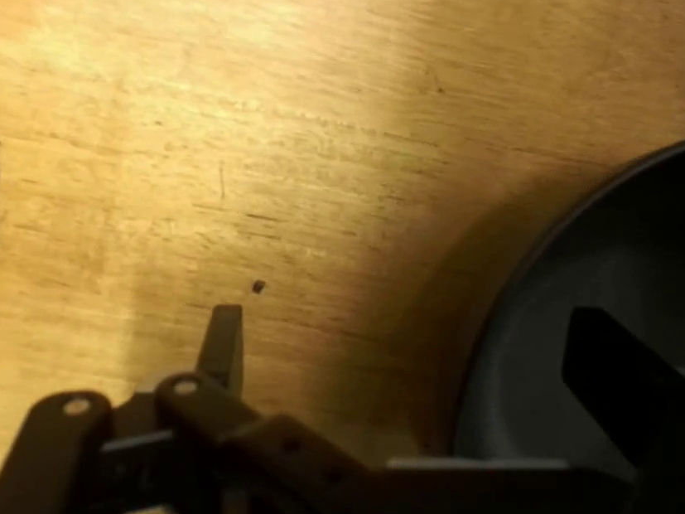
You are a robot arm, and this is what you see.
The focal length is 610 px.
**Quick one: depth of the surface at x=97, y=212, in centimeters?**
20.3cm.

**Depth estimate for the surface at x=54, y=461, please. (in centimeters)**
9.1cm.

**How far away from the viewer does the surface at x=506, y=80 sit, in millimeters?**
221mm.

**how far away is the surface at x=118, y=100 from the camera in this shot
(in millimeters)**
202mm.

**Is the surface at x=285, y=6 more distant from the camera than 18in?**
Nope.

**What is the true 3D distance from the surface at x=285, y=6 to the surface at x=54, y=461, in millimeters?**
168mm.

